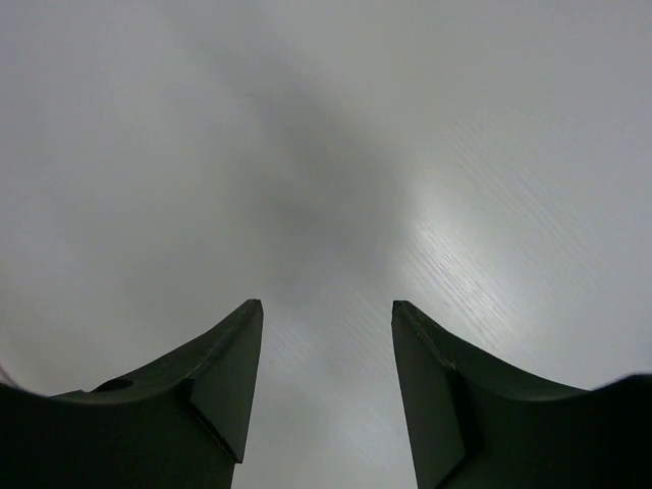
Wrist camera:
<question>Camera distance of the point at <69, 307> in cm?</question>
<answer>34 cm</answer>
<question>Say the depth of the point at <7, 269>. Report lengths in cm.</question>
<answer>34 cm</answer>
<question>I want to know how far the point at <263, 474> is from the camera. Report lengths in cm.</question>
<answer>34 cm</answer>
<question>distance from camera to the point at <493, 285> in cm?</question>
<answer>30 cm</answer>
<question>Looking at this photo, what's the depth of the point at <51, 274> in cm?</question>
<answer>34 cm</answer>
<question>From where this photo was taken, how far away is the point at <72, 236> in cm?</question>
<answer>33 cm</answer>
